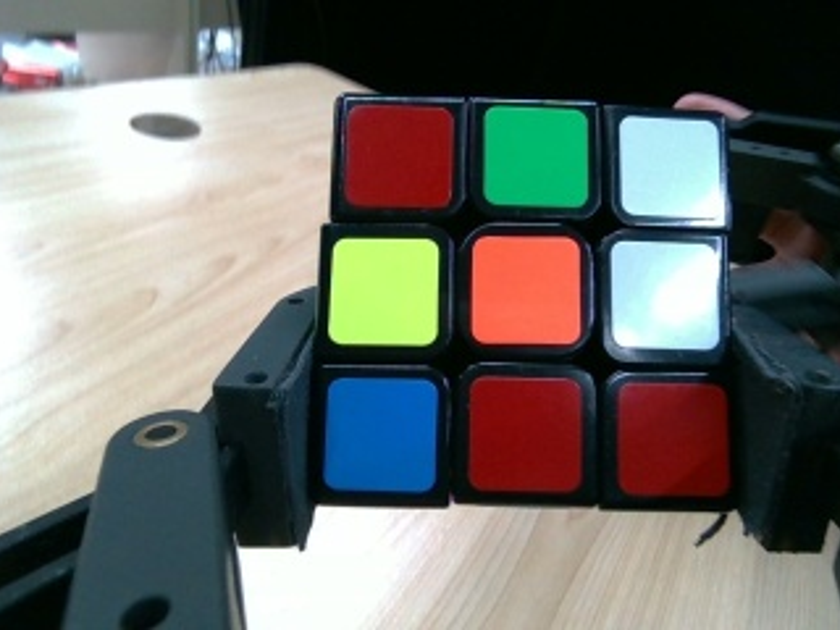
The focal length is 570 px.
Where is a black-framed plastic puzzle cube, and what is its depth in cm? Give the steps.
Pixel: (528, 297)
Edges: (322, 298), (729, 303)
Span in pixels = √((729 - 322)² + (303 - 298)²) = 407 px
Physical span ≈ 6.0 cm
Depth = focal length × physical span / span in pixels = 570 × 6.0 / 407 = 8.4 cm
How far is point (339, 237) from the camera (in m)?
0.086
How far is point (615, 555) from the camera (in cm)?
22.8
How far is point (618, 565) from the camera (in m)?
0.225
